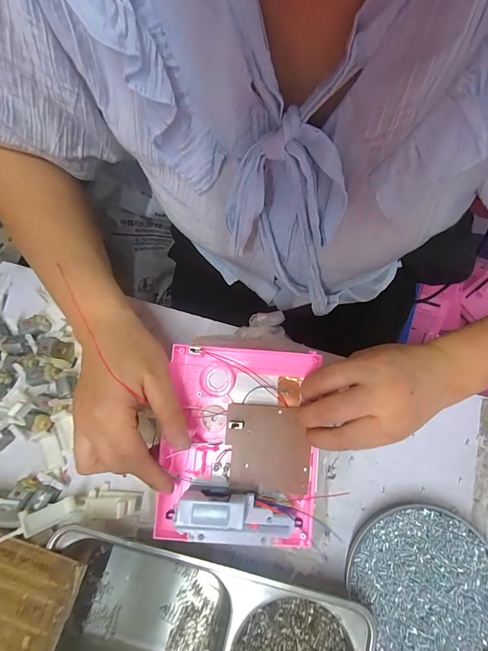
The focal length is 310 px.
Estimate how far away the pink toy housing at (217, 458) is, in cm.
26.5
